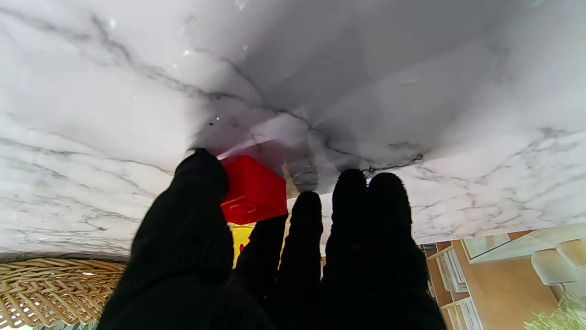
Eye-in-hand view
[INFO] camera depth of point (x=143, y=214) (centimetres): 18
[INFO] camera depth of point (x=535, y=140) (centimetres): 12
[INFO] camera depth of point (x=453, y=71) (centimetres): 8
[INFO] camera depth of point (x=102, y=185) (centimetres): 14
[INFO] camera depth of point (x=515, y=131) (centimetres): 11
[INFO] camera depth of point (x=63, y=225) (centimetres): 19
